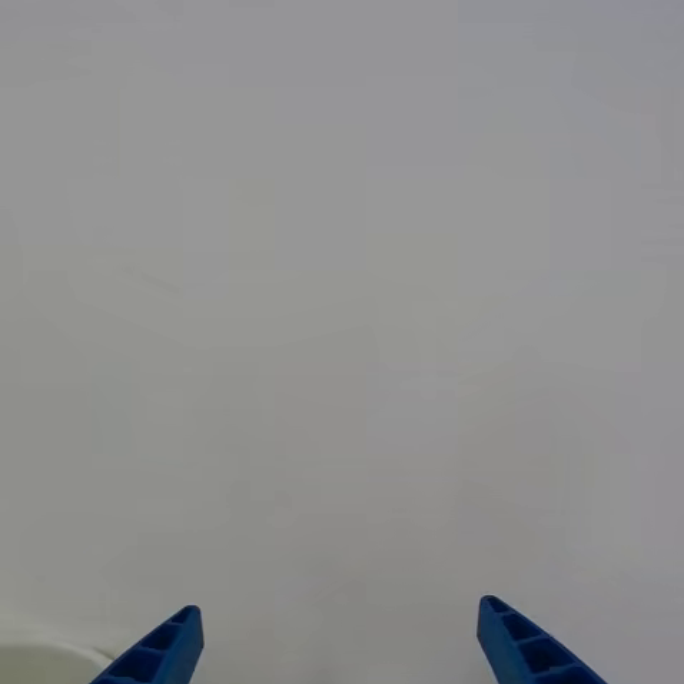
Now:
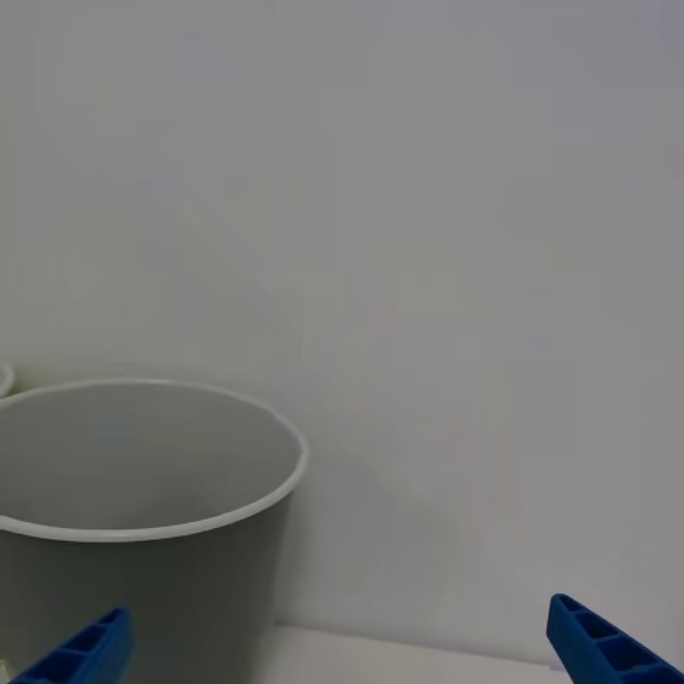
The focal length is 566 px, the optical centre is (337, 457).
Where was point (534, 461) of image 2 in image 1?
out of view
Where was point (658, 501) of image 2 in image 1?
out of view
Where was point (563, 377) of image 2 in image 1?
out of view
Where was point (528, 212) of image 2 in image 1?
out of view
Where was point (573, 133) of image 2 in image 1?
out of view
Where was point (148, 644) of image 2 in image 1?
out of view
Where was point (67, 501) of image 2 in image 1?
out of view
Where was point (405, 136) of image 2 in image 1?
out of view
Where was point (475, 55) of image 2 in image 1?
out of view
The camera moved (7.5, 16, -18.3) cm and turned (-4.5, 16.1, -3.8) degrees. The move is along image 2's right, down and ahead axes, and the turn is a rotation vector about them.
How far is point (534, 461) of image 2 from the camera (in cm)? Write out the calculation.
Same point in image 1: out of view, so can't triangulate
Depth by eye ≈ 44.3 cm
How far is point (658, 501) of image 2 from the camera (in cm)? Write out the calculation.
Same point in image 1: out of view, so can't triangulate
Depth by eye ≈ 44.9 cm
